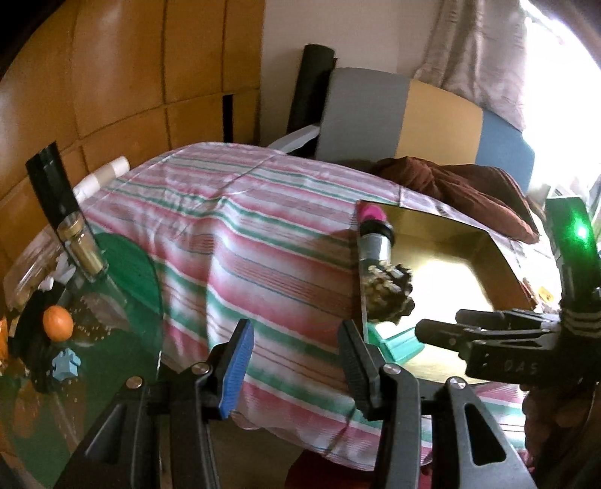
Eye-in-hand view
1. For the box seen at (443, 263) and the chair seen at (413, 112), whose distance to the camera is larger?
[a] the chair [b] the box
[a] the chair
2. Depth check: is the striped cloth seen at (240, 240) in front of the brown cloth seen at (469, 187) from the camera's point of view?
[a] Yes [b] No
[a] Yes
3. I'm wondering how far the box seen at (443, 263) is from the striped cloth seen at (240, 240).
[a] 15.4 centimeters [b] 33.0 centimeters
[b] 33.0 centimeters
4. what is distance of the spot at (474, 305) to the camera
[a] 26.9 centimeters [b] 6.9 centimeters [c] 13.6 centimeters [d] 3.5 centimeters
[a] 26.9 centimeters
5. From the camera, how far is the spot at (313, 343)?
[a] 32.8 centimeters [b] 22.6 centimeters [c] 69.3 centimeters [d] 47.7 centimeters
[b] 22.6 centimeters
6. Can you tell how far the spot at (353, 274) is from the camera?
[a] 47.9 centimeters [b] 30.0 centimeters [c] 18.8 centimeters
[b] 30.0 centimeters
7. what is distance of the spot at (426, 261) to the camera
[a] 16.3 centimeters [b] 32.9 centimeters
[b] 32.9 centimeters
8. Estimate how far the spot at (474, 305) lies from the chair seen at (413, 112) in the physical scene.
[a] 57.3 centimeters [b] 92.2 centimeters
[b] 92.2 centimeters
